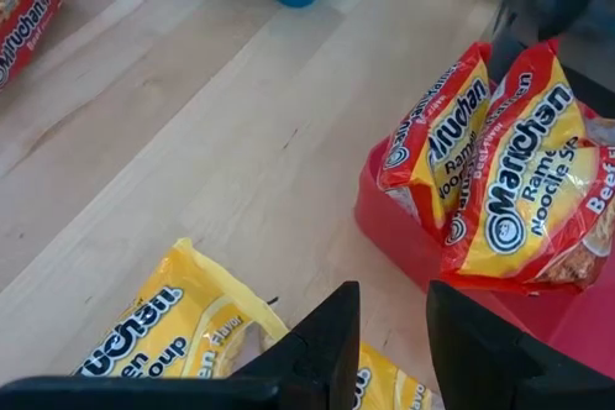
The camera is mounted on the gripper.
Per the wrist feed, pointing the jaws at the red beef-flavor Maruchan packet at 431,142 needs a move up.
For the fingertips to be even with the red beef-flavor Maruchan packet at 431,142, the arm must advance 11.3 cm.
Measured from the fingertips in the gripper frame, the red tray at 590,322 lies 16.0 cm right, 10.8 cm down and 15.0 cm forward.
Compared with the jaws, the red beef-flavor Maruchan packet at 431,142 is off to the right.
